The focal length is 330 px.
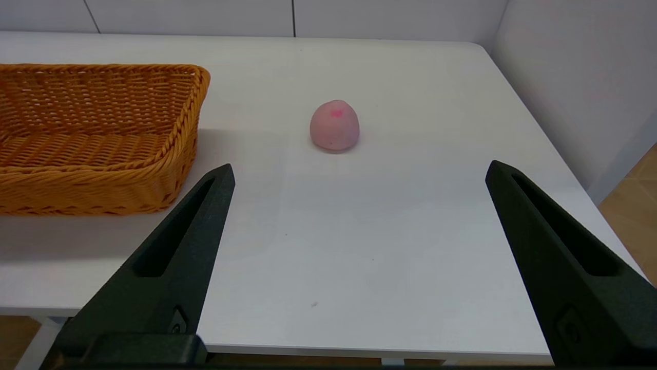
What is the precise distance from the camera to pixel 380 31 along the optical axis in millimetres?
649

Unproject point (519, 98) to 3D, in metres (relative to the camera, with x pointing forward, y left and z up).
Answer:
(0.495, -0.285, 0.133)

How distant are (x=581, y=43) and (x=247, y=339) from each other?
488 mm

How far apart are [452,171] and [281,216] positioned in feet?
0.646

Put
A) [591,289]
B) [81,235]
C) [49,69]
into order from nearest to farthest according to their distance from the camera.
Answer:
1. [591,289]
2. [81,235]
3. [49,69]

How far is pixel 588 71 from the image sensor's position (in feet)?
1.249

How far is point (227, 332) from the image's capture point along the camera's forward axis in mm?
241

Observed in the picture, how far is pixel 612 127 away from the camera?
343 mm

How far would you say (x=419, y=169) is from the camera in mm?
373

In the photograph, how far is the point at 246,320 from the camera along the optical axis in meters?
0.247

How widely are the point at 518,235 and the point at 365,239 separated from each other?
204 millimetres

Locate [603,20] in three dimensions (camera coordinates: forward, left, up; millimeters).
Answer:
(363, -302, 183)

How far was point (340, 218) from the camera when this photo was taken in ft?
1.051

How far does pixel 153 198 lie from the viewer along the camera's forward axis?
0.984 feet

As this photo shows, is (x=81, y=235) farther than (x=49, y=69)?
No

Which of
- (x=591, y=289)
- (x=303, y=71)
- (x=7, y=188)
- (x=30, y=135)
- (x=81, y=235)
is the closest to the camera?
(x=591, y=289)

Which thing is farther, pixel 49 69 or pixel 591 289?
pixel 49 69

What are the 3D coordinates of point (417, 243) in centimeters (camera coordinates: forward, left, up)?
(30.0, -8.0, -5.1)

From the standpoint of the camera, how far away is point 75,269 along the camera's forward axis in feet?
0.910

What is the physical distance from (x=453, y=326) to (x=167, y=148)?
0.894 feet

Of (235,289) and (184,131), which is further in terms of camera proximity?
(184,131)

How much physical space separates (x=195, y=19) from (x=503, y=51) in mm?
590

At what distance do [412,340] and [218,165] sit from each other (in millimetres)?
268
